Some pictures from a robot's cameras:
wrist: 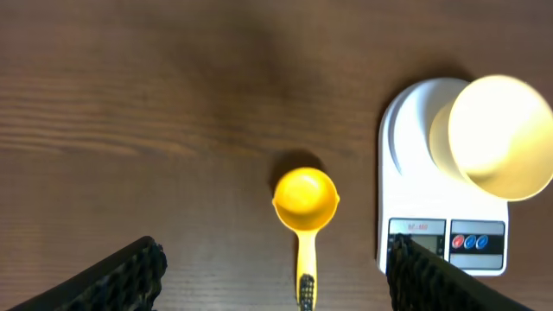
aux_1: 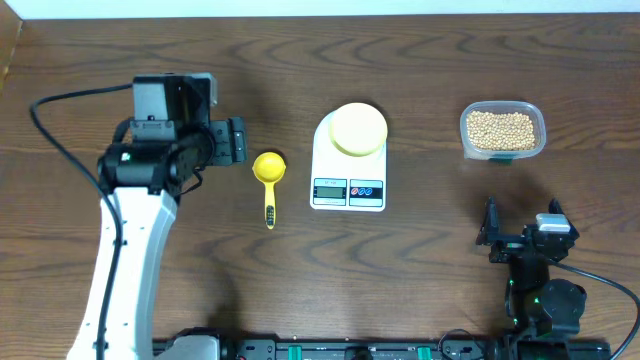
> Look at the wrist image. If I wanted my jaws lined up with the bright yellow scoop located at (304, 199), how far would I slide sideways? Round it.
right: 3 cm
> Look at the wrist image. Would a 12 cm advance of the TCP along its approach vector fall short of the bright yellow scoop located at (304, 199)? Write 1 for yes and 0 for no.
1
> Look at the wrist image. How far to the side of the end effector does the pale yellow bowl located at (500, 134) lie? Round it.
right: 23 cm
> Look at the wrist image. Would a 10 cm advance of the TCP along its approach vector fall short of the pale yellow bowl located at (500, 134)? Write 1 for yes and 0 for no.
1
